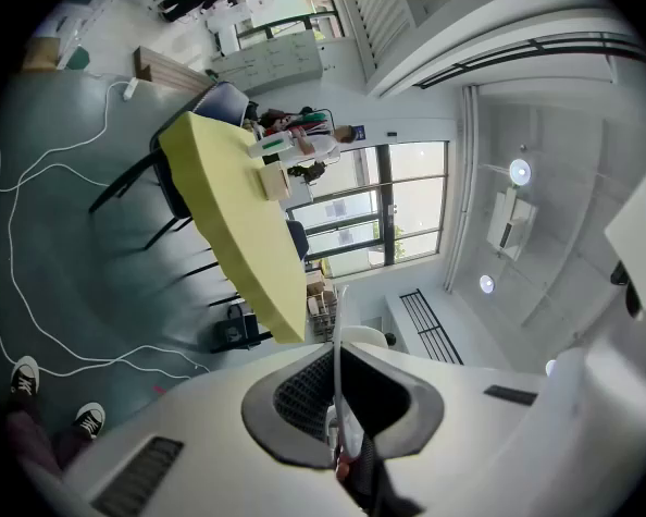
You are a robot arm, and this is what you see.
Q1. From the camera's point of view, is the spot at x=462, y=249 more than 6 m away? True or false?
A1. false

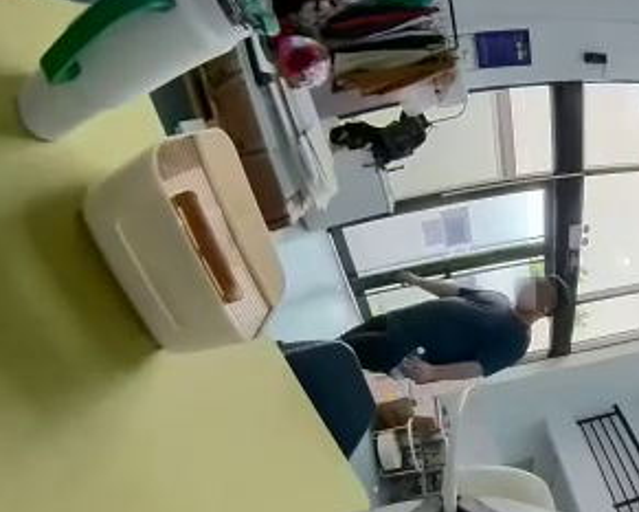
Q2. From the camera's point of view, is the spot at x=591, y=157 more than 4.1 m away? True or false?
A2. false

